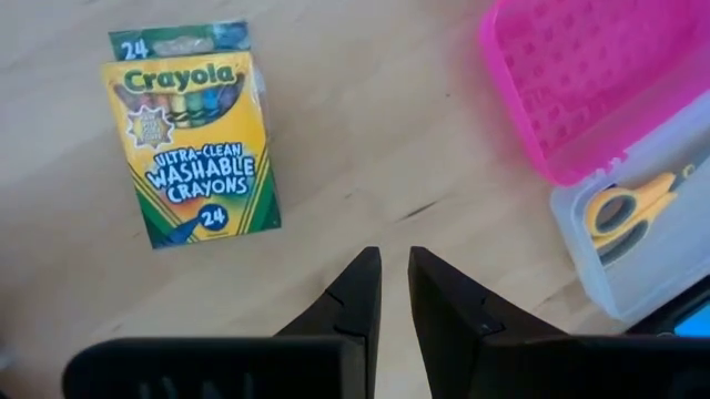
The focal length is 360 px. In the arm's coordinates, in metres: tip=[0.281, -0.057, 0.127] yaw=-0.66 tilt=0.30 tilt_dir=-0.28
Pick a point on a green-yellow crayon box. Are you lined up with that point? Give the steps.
Green-yellow crayon box: at (194, 133)
Going straight down, the gripper lands at: (316, 186)
Gap right in the image ≈ -0.066 m
Gap up in the image ≈ 0.036 m
Image right, in the arm's axes = (cos(yaw), sin(yaw)) = (cos(-0.66), sin(-0.66)) = (0.790, -0.613)
Image up, in the arm's axes = (-sin(yaw), cos(yaw)) = (0.613, 0.790)
Move = gap right · image right + gap up · image up = -0.066 · (0.790, -0.613) + 0.036 · (0.613, 0.790) = (-0.030, 0.069) m
Target = tip + move = (0.281, -0.057) + (-0.030, 0.069) = (0.251, 0.012) m
Length of the move = √((-0.030)² + 0.069²) = 0.075 m
Lined up (within 0.02 m)? 0.075 ≥ 0.02, so no
